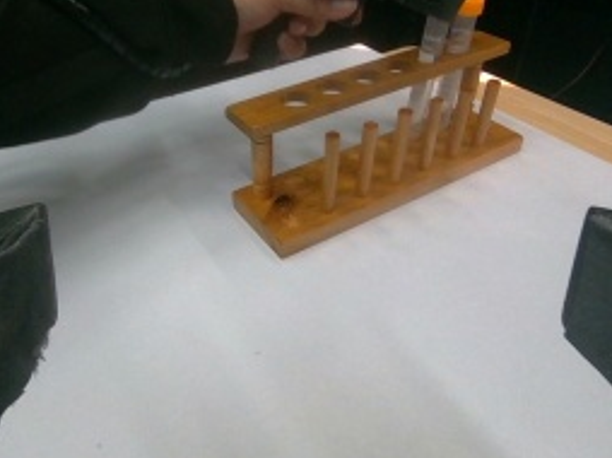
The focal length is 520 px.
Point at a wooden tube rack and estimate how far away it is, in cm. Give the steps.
Position in the image: (309, 201)
Endpoints: (353, 67), (398, 205)
Span in the image = √((398 − 353)² + (205 − 67)²) = 145 px
Real span ≈ 10.4 cm
Distance = focal length × real span ÷ span in the image = 520 × 10.4 ÷ 145 = 37.3 cm
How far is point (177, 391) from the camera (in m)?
0.271
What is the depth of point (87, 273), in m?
0.342
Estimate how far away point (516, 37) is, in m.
1.403
